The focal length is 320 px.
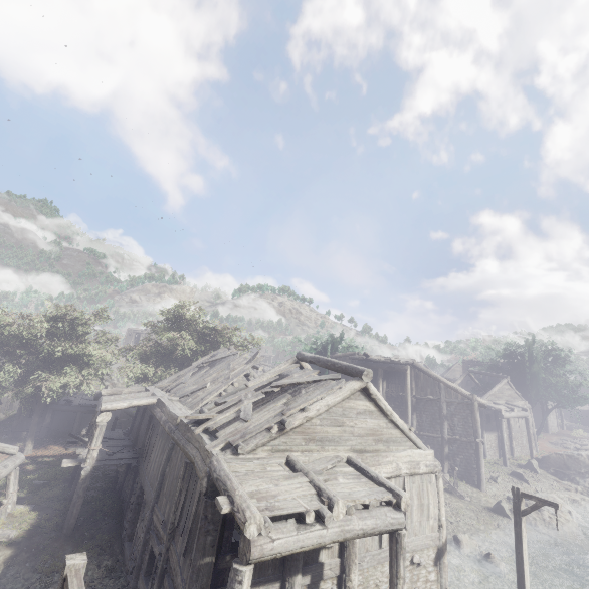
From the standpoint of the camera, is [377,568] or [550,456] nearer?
[377,568]

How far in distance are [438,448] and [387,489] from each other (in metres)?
20.3

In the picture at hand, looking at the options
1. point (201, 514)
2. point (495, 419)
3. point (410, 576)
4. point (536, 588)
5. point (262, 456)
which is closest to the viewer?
point (201, 514)

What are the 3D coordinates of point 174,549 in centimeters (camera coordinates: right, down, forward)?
(-330, 709, 876)

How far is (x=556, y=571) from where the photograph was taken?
52.7ft

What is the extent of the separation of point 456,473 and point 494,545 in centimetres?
526

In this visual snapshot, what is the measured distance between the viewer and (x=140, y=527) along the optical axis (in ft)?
39.5

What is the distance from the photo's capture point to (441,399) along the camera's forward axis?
2645 cm

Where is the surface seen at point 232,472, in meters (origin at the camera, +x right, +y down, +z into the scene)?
(-1.54, 4.52, 7.96)

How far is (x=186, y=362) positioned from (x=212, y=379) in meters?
11.1

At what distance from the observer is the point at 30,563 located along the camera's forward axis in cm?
1245

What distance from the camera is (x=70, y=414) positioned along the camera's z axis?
3136 centimetres

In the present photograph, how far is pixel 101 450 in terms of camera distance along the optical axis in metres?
16.4

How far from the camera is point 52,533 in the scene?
13.7 meters

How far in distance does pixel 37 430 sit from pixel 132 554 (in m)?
23.9

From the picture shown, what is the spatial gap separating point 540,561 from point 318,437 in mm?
17413

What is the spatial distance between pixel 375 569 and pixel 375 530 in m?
3.99

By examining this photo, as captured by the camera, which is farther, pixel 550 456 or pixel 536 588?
pixel 550 456

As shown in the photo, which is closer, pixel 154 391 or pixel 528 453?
pixel 154 391

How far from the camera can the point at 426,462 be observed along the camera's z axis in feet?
40.1

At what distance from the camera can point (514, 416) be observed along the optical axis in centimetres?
3119

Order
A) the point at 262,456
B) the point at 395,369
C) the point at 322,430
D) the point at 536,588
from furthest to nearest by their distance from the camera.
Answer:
the point at 395,369, the point at 536,588, the point at 322,430, the point at 262,456

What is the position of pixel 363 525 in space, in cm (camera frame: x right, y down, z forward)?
(166, 561, 756)
